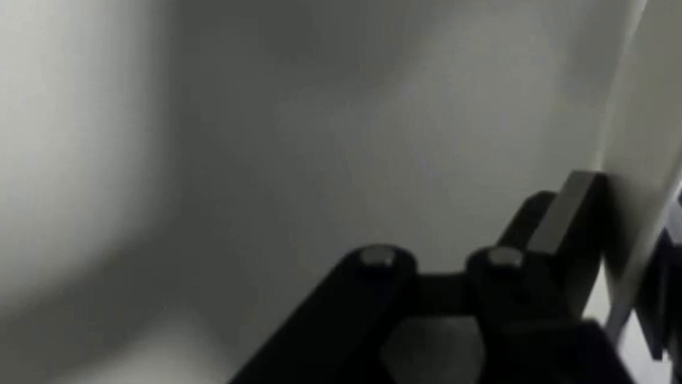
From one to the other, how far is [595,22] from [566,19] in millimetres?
20

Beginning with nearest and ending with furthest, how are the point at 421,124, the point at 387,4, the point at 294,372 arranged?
the point at 294,372 → the point at 387,4 → the point at 421,124

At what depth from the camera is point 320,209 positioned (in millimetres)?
167

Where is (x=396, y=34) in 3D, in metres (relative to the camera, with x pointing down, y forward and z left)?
(-0.032, 0.166, -0.011)

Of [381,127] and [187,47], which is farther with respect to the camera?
[381,127]

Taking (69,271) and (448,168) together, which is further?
(448,168)

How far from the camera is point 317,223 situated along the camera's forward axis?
6.61 inches

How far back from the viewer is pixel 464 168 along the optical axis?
0.665ft

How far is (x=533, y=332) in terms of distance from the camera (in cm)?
10.2

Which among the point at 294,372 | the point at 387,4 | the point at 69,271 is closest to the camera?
the point at 294,372

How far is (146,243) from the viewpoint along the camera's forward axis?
0.137 m

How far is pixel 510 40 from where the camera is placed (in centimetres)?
19.9

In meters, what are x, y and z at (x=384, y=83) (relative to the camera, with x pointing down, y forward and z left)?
(-0.022, 0.169, -0.009)

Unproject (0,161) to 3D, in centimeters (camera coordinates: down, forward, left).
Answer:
(-0.4, 11.4, 4.4)

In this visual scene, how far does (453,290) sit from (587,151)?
14.1 cm

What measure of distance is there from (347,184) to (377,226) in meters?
0.017

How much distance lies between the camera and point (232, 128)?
14.2 centimetres

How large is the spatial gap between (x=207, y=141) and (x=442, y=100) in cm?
6.6

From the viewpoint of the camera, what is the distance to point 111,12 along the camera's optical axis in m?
0.117

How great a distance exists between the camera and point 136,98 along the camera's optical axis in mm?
126

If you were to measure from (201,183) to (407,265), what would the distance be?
1.48 inches

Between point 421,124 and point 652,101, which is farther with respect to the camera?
point 421,124
